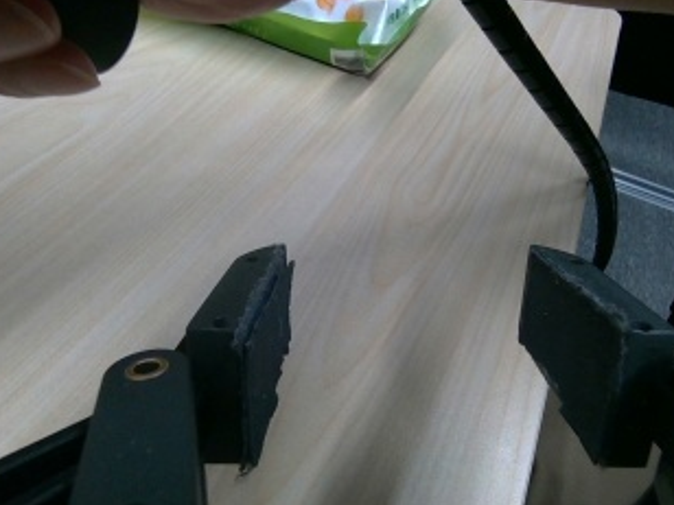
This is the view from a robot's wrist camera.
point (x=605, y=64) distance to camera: 311mm
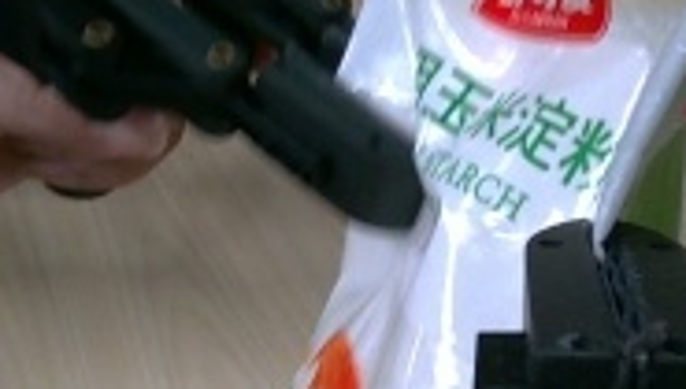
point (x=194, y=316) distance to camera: 292mm
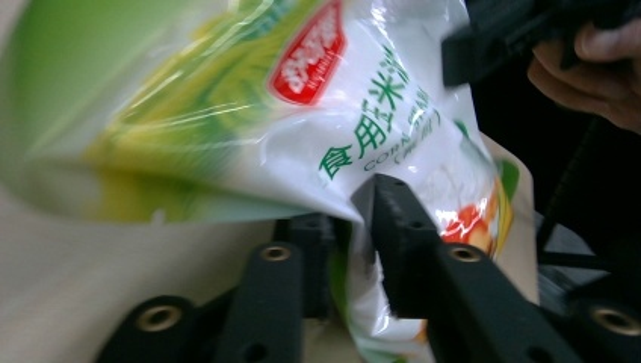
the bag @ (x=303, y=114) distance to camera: 89mm
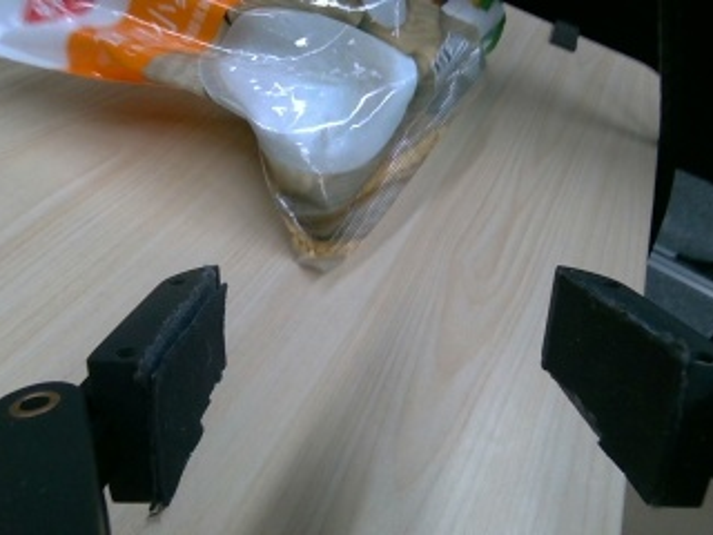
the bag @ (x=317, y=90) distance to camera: 196mm
